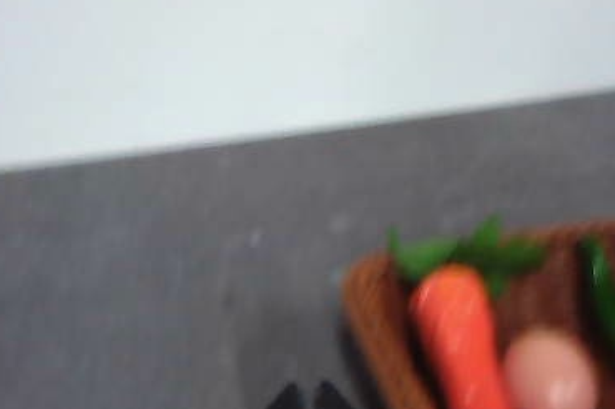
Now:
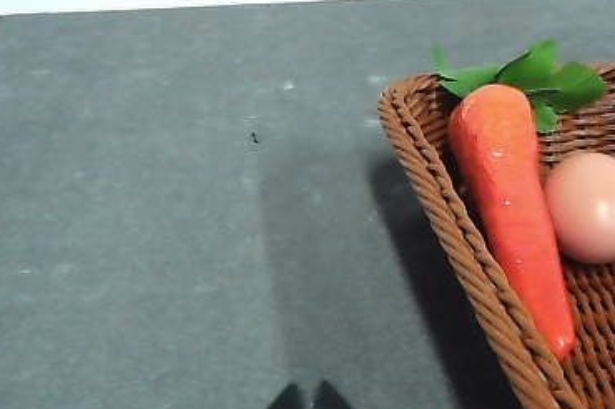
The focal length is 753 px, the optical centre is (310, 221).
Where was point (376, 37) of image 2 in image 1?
[335, 174]
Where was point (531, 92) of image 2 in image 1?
[481, 264]
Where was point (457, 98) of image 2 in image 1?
[414, 283]
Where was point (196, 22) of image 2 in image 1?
[163, 167]
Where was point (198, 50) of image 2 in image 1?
[167, 201]
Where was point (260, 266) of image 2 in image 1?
out of view
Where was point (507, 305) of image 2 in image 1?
out of view
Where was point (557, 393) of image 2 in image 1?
out of view
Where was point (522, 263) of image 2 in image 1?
out of view
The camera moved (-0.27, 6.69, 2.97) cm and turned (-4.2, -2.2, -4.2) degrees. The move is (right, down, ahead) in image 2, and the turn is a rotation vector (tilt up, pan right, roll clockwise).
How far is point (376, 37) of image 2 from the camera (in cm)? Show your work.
In image 1: (335, 174)
Lens distortion: small
Corrected for the turn = (335, 174) rotated by (4.2, 2.2, 4.2) degrees = (370, 121)
Shift in y = 121 - 37 = 84 px
Pixels from centre = 121 - 221 = -100 px
Depth = (focal length · move down - pixels from centre · move ahead) / shift = (753 · 6.69 - (-100) · 2.97) / 84 = (5037.57 - (-297)) / 84 = 5334.57 / 84 = 63.5 cm
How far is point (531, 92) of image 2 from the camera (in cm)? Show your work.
In image 1: (481, 264)
Lens distortion: small
Corrected for the turn = (481, 264) rotated by (4.2, 2.2, 4.2) degrees = (510, 223)
Shift in y = 223 - 92 = 131 px
Pixels from centre = 223 - 221 = 2 px
Depth = (focal length · move down - pixels from centre · move ahead) / shift = (753 · 6.69 - 2 · 2.97) / 131 = (5037.57 - 5.94) / 131 = 5031.63 / 131 = 38.4 cm
